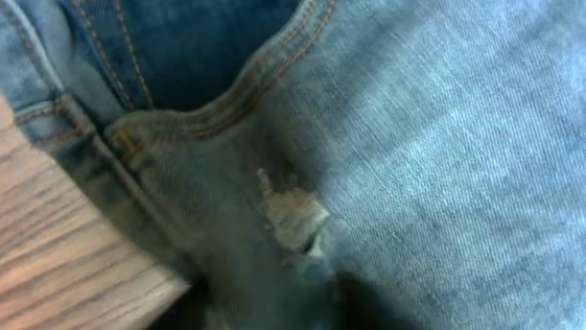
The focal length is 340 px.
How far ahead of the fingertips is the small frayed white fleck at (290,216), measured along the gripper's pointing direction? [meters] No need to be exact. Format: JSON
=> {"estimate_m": 0.02}
